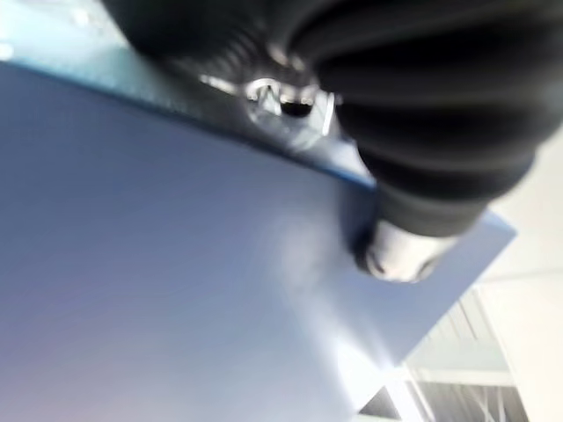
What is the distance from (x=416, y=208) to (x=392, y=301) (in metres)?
0.08

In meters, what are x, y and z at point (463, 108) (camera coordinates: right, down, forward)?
(0.031, -0.019, 0.048)

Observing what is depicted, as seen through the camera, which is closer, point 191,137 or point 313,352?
point 191,137

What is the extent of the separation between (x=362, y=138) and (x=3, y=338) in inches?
4.40

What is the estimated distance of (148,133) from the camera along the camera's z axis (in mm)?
61

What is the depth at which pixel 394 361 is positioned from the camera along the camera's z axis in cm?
17.0

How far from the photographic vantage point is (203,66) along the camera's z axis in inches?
2.93

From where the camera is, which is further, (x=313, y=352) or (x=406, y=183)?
(x=313, y=352)

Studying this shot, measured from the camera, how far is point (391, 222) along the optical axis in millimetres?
82

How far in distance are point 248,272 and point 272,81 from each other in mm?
60

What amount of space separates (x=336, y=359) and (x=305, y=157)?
0.379 feet

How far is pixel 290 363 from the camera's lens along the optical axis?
0.13 m

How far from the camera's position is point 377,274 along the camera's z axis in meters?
0.10

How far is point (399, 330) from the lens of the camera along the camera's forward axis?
15.1cm

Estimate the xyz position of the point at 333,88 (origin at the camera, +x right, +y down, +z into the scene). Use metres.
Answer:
(0.010, -0.028, 0.058)

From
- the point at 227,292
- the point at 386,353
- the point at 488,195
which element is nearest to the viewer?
the point at 488,195

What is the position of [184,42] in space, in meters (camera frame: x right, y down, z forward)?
(-0.026, -0.044, 0.067)

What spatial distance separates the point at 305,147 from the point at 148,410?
0.397 feet

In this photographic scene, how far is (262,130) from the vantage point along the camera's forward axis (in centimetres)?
8.2

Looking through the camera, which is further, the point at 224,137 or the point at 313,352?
the point at 313,352

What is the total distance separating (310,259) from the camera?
9.8cm

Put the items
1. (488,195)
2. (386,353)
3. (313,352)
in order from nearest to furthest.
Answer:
(488,195) → (313,352) → (386,353)

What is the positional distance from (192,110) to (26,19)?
61 mm
